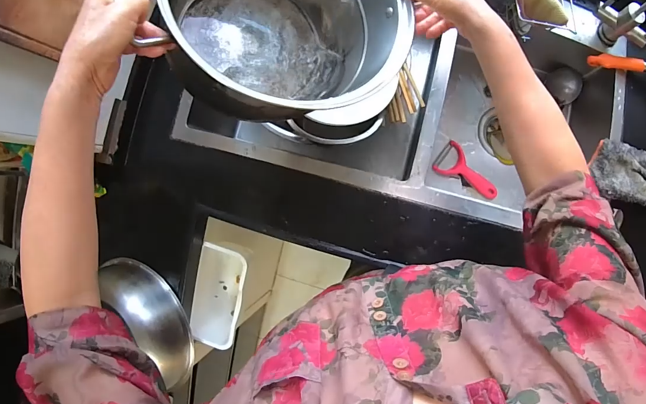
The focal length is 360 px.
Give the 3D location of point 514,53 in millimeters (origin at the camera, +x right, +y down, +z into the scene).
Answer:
(196, -153, 313)

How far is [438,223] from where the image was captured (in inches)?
20.61

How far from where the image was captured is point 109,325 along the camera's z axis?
262 millimetres

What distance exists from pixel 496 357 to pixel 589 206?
17.6 centimetres

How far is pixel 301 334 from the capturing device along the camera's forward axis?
312 mm

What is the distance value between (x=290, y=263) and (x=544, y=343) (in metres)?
1.283

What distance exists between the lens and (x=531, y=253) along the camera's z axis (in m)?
0.322

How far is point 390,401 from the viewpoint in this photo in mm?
235

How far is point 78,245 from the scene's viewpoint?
0.243 m

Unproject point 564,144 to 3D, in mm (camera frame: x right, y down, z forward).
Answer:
(242, -56, 303)

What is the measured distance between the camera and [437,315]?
0.976 feet

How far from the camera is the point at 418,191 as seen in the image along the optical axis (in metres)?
0.531

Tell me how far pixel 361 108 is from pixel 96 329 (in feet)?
1.596

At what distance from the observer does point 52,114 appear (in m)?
0.207

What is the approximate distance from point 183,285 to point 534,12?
71.8 cm

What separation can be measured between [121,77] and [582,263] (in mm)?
715

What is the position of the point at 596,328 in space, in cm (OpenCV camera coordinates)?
(18.3, 9.0, 18.4)

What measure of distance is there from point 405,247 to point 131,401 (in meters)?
0.431
